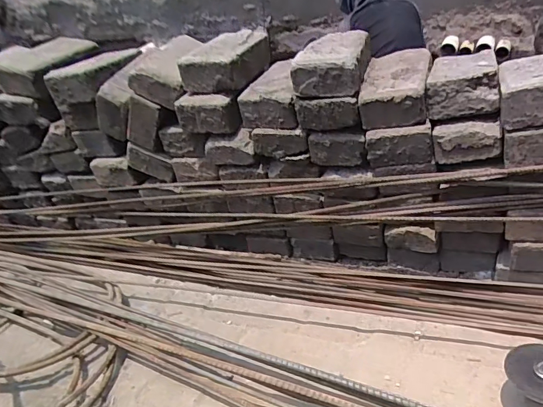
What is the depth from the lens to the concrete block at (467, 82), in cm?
71.9
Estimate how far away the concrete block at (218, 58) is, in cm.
82.5
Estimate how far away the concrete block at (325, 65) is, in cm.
74.6
